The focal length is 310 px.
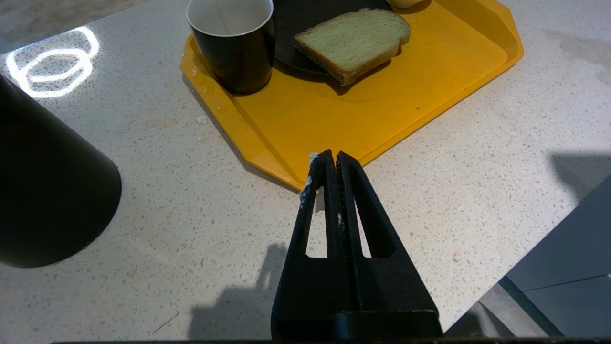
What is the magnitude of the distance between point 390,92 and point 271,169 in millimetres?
191

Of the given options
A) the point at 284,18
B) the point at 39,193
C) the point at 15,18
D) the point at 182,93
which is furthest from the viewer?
the point at 15,18

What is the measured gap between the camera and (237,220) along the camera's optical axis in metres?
0.31

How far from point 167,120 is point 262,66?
13.2cm

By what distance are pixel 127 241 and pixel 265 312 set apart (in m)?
0.15

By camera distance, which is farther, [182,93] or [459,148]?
[182,93]

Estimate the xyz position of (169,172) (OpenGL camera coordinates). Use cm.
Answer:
(-14.9, 0.4, -33.9)

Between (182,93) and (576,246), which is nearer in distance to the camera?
(182,93)

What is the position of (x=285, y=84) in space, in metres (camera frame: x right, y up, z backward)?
(-0.025, 0.116, -0.397)

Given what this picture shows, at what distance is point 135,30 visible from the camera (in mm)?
448

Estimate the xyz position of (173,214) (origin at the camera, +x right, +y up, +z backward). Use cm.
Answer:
(-13.5, -4.0, -31.7)

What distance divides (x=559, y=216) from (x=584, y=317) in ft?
2.54

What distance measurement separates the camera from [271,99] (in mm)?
386

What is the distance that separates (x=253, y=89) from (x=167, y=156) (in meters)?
0.13

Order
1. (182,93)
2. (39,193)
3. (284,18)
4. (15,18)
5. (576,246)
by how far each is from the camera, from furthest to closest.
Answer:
(15,18) > (576,246) > (284,18) > (182,93) > (39,193)

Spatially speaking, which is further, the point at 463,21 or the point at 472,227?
the point at 463,21

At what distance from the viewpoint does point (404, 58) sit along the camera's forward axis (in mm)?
423

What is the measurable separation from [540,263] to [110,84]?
1078 millimetres

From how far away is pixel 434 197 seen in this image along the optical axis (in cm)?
32.8

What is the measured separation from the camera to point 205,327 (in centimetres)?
26.8

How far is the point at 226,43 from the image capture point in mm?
304

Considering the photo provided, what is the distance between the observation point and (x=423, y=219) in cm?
31.7

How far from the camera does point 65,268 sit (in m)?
0.29
